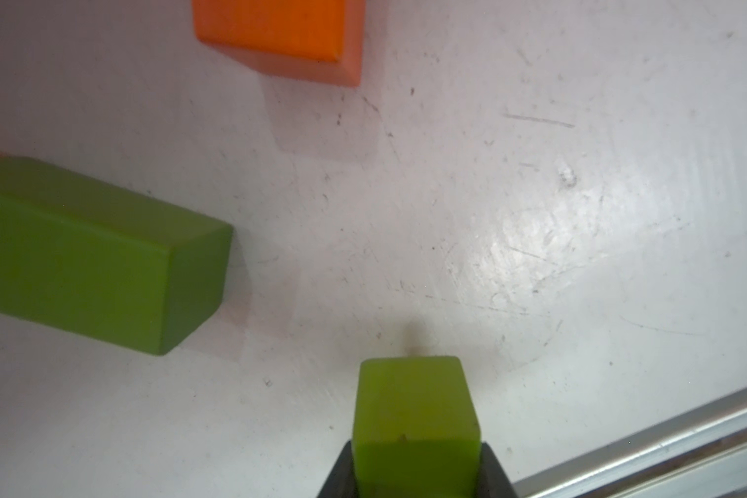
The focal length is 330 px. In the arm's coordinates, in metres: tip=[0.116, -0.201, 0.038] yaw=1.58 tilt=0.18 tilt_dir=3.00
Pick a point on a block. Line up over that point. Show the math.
Block: at (416, 407)
Spot straight below the gripper: (411, 460)
Gap right in the image ≈ 0.001 m
Gap up in the image ≈ 0.023 m
Image right, in the arm's axes = (cos(yaw), sin(yaw)) = (cos(1.58), sin(1.58)) = (-0.009, 1.000)
Image up, in the arm's axes = (-sin(yaw), cos(yaw)) = (-1.000, -0.009)
Move = gap right × image right + gap up × image up = 0.001 × (-0.009, 1.000) + 0.023 × (-1.000, -0.009) = (-0.023, 0.001) m
New position = tip + move = (0.116, -0.201) + (-0.023, 0.001) = (0.093, -0.200) m
Distance to move = √((-0.023)² + 0.001²) = 0.023 m
Lined up before the move (within 0.02 m)? 0.023 ≥ 0.02, so no
